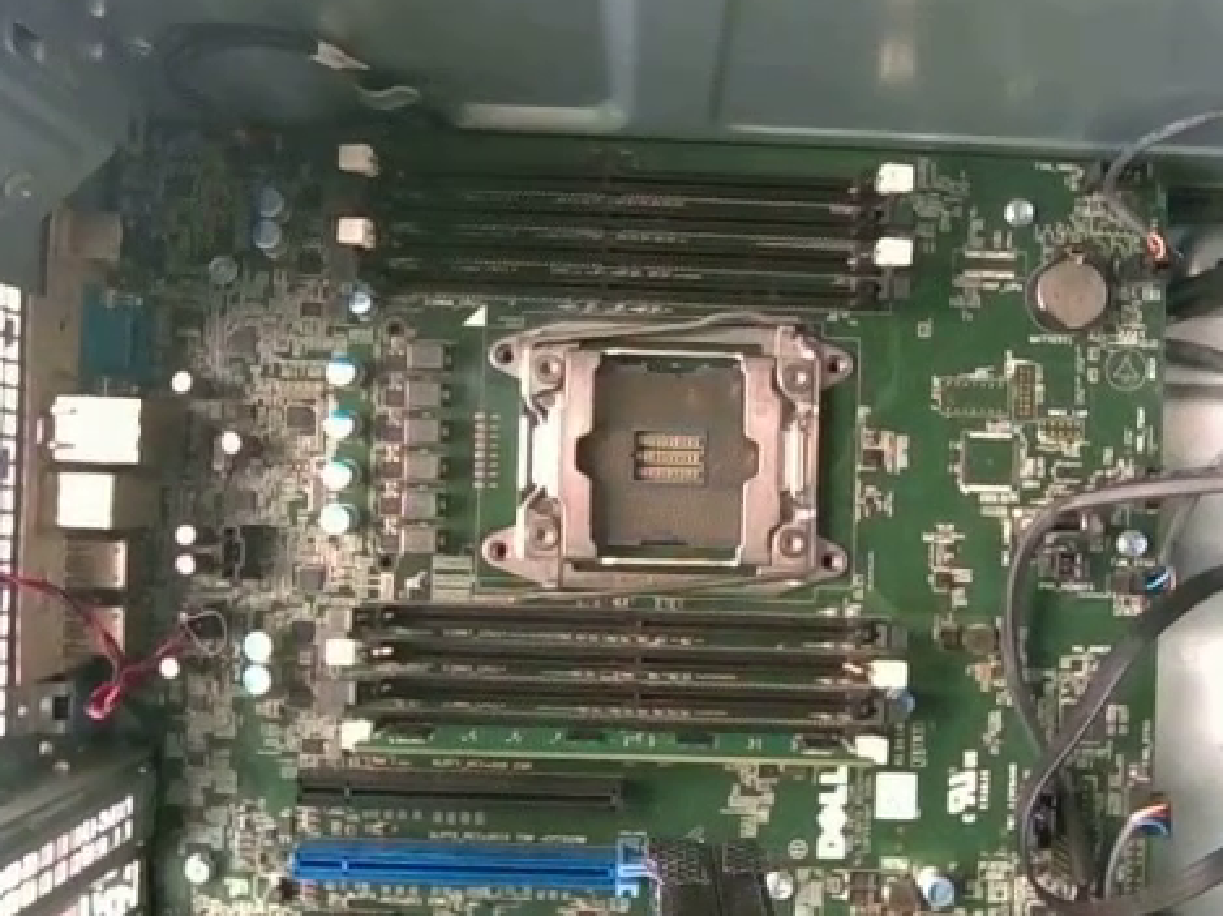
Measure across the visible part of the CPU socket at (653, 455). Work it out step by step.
Real size ≈ 8.4 cm
Edge pixels: (521, 454), (818, 458)
Apparent size = sqrt((818 - 521)^2 + (458 - 454)^2) = 297 px
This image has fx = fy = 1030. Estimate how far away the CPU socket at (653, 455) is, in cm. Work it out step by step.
Depth = focal length * real size / apparent size = 1030 * 8.4 / 297 = 29.1 cm
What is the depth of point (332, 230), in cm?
29.4
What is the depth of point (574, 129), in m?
0.295
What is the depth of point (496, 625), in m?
0.290
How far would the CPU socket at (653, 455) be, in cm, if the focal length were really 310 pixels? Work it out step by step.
Depth = focal length * real size / apparent size = 310 * 8.4 / 297 = 8.8 cm
